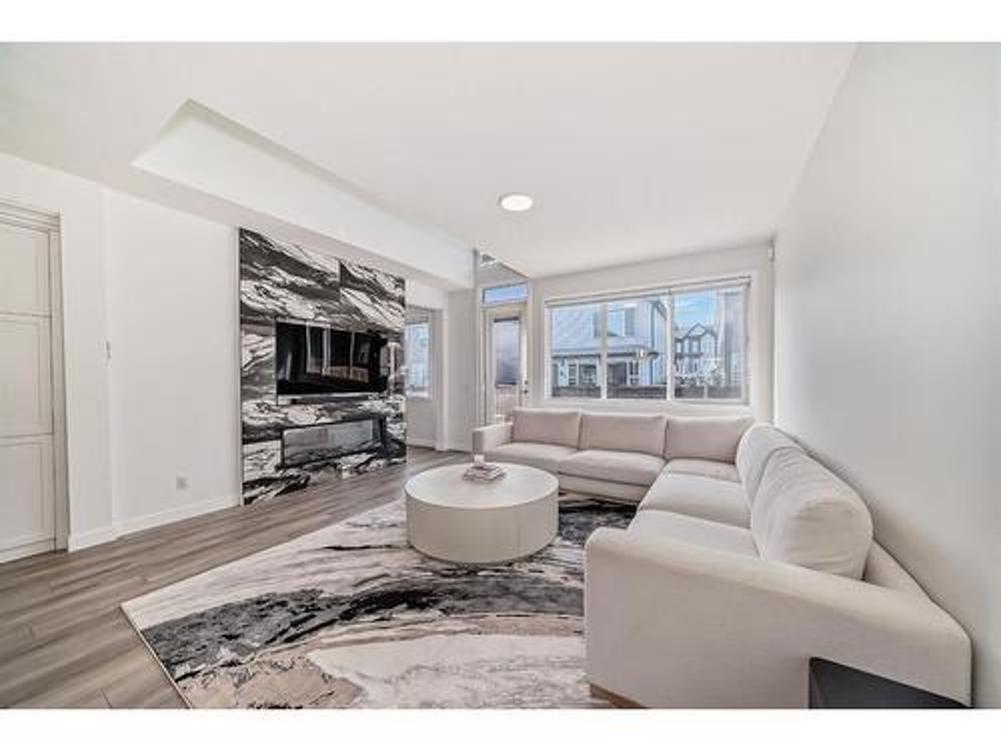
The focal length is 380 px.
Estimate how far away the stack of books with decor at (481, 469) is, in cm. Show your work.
Edge pixels: (463, 473), (505, 473)
True span ≈ 29.9 cm
Span in pixels = 505 − 463 = 42 px
Depth = focal length × true span / span in pixels = 380 × 29.9 / 42 = 270.5 cm
